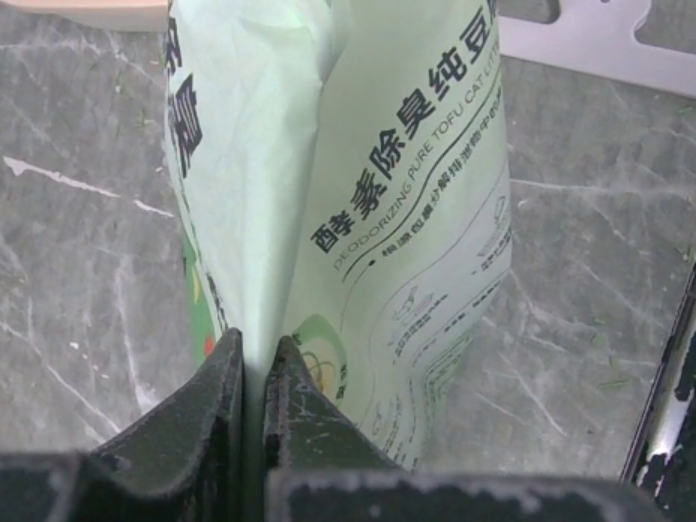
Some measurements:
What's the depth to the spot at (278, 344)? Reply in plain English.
I'd estimate 12.6cm.
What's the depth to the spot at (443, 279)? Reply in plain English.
I'd estimate 22.1cm.
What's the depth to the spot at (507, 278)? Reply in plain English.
I'd estimate 35.8cm.
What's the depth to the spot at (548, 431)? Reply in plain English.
I'd estimate 34.4cm.
